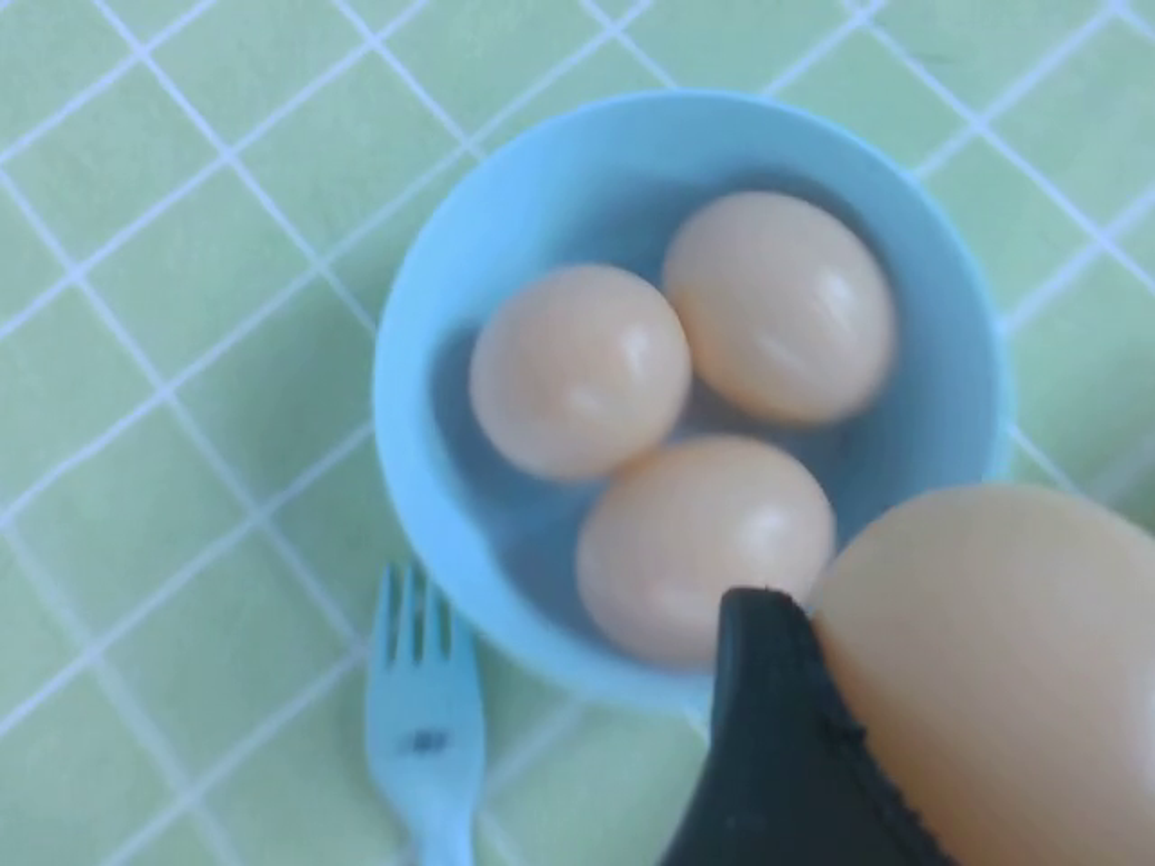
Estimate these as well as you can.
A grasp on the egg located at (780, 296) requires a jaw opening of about 4.1 cm.
